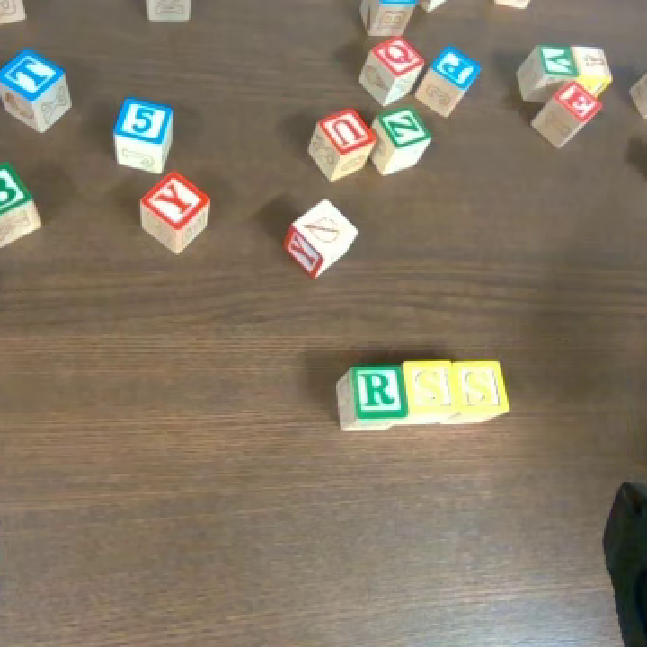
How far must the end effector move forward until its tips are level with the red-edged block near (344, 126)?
33.4 centimetres.
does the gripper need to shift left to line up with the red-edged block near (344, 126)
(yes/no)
No.
